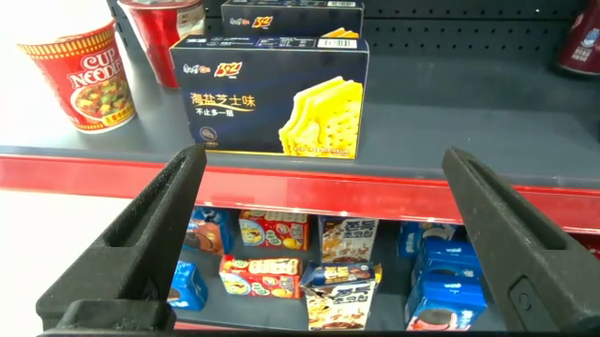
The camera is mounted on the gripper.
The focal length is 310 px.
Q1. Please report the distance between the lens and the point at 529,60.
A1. 483 mm

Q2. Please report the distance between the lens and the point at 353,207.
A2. 319 mm

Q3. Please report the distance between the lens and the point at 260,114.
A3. 300 mm

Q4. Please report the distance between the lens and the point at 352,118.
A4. 292 mm

